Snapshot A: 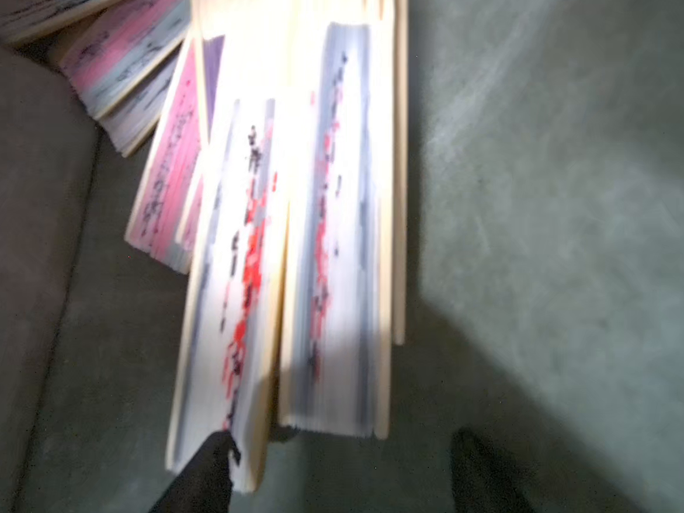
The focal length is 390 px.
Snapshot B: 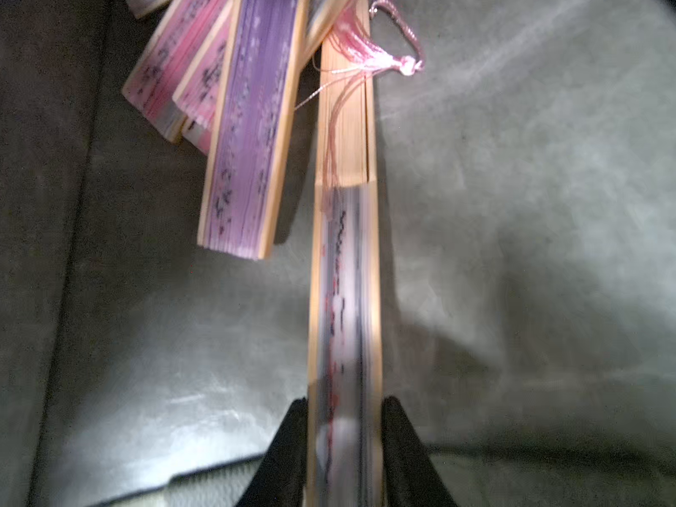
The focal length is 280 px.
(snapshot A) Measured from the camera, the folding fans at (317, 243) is 10.3 cm away.
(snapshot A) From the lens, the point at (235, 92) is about 12.3 cm away.
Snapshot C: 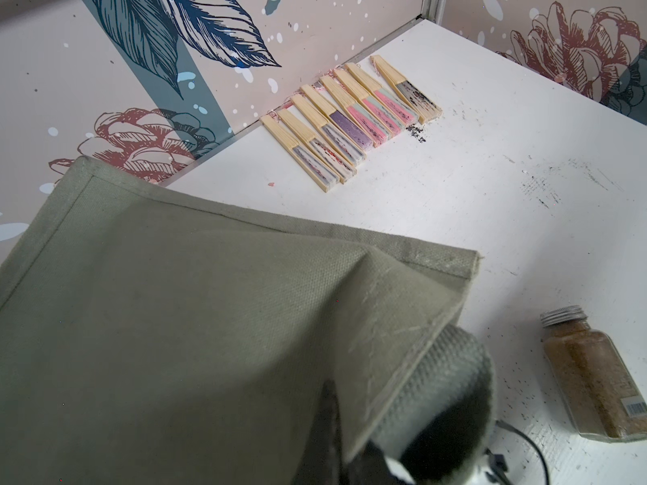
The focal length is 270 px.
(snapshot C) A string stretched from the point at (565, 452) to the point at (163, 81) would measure 67.3 cm.
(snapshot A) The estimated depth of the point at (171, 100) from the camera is 16.6 cm.
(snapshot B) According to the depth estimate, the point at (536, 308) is 9.9 cm from the camera.
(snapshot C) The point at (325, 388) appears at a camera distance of 8.6 cm.
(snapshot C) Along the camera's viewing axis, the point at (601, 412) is 24.0 cm out.
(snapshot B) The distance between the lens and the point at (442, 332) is 10.3 cm.
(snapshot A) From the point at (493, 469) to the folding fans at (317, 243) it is 6.0 cm.
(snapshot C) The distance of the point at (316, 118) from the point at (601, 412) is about 52.7 cm.
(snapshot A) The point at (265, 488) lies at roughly 12.7 cm from the camera.
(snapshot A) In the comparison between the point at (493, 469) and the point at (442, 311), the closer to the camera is the point at (493, 469).
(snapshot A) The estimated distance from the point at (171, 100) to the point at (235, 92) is 6.0 cm.
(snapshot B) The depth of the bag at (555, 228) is 10.3 cm.
